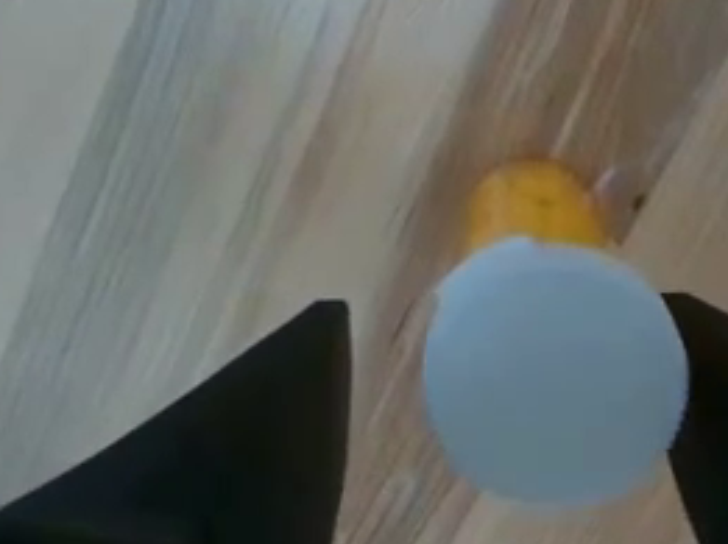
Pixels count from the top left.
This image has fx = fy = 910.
**Question:** teleop here, will the small white cap fit between the pads at 1.1 centimetres open?
**Answer:** No

